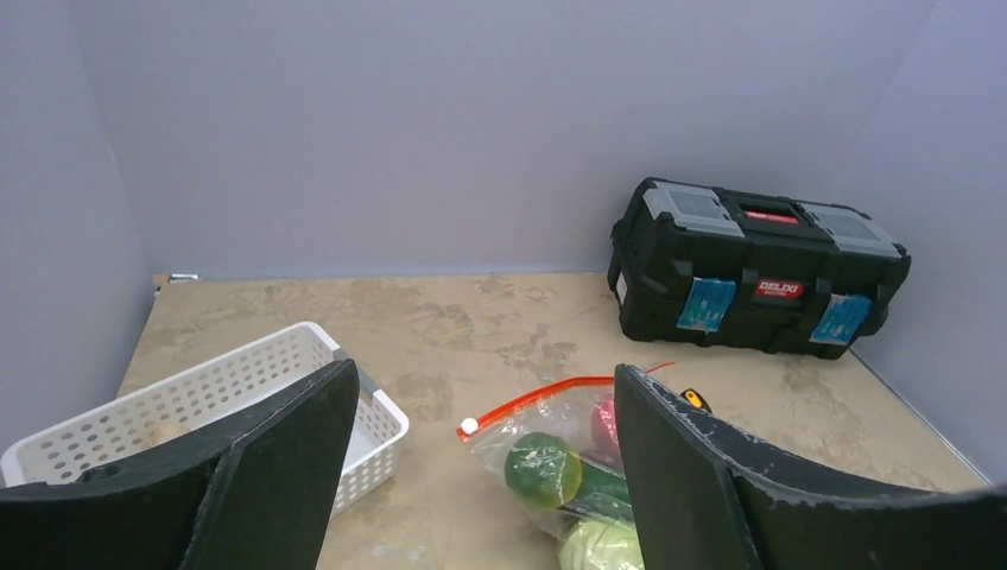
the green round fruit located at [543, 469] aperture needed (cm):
7.3
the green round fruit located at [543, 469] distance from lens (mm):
477
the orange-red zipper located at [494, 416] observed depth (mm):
508
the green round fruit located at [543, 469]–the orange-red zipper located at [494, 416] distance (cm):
7.0
